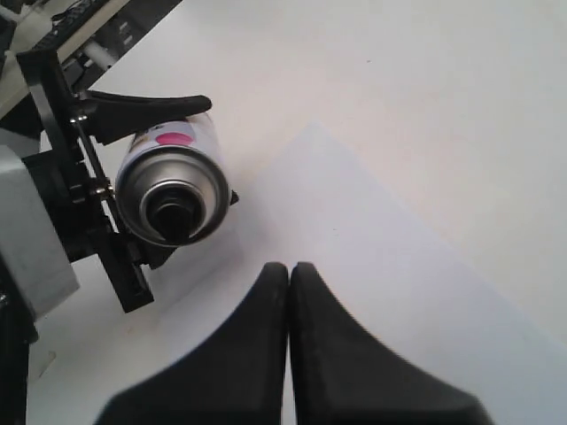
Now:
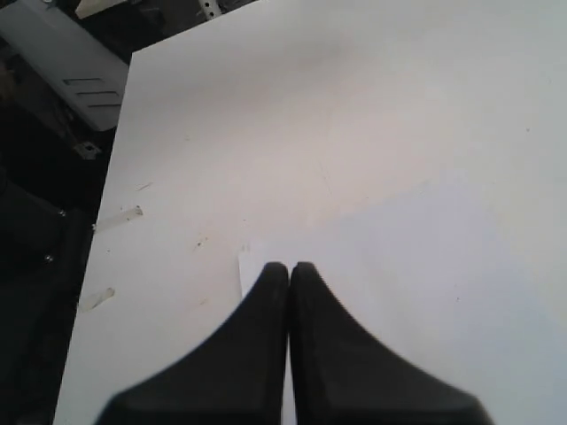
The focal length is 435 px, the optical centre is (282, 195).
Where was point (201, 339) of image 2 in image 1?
[133, 364]
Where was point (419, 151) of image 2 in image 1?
[282, 117]
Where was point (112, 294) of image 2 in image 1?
[54, 357]
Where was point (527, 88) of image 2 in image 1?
[356, 25]
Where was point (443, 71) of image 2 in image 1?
[289, 39]
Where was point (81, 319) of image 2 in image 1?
[32, 391]
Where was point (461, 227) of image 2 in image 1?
[324, 167]
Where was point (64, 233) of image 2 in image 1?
[1, 319]
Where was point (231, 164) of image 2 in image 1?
hidden
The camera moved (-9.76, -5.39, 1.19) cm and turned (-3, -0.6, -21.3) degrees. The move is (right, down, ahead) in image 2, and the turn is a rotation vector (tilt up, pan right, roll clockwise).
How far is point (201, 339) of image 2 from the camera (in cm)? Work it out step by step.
In image 1: (133, 364)
Lens distortion: small
Without the rotation = (133, 364) rotated by (3, 0.6, 21.3) degrees = (94, 275)
Shift in x = 94 - 201 = -107 px
Pixels from centre = 94 - 282 = -188 px
Depth = (focal length × move right - pixels from centre × move ahead) / shift = (435 × (-9.76) - (-188) × 1.19) / (-107) = (-4245.6 - (-223.72)) / (-107) = -4021.88 / (-107) = 37.6 cm
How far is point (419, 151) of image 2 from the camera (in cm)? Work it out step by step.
In image 1: (282, 117)
Lens distortion: small
Without the rotation = (282, 117) rotated by (3, 0.6, 21.3) degrees = (319, 100)
Shift in x = 319 - 419 = -100 px
Pixels from centre = 319 - 282 = 37 px
Depth = (focal length × move right - pixels from centre × move ahead) / shift = (435 × (-9.76) - 37 × 1.19) / (-100) = (-4245.6 - 44.03) / (-100) = -4289.63 / (-100) = 42.9 cm
